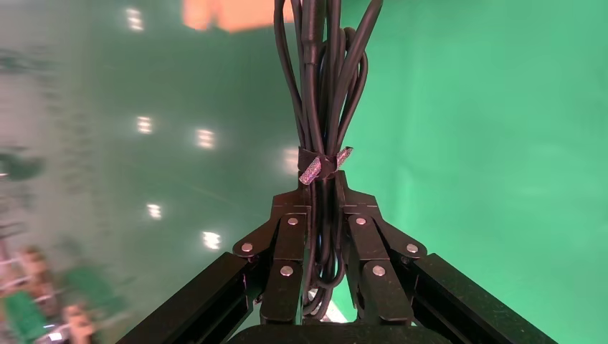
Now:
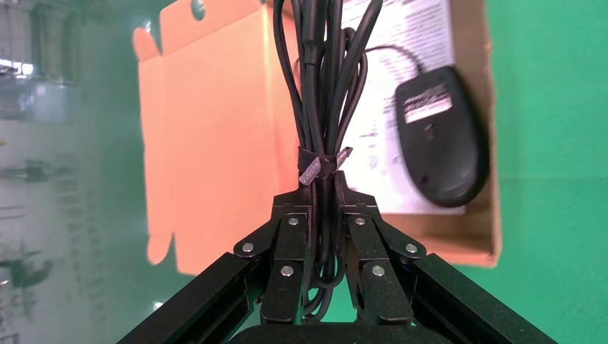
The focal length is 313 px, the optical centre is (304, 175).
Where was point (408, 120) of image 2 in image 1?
out of view
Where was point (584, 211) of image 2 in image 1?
out of view
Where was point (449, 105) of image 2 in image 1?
out of view
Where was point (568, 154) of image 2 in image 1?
out of view
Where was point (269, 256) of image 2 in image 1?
on the gripper
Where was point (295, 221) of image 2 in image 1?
on the gripper
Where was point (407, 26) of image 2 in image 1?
out of view
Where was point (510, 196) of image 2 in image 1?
out of view
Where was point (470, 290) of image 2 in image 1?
on the gripper
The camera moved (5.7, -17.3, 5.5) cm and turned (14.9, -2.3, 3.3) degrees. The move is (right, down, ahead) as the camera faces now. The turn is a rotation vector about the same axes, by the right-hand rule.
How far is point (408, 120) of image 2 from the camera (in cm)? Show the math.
Match in image 1: out of view, so can't triangulate
Estimated depth ≈ 23.9 cm
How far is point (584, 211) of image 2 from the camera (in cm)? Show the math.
Match in image 1: out of view, so can't triangulate
Estimated depth ≈ 20.0 cm
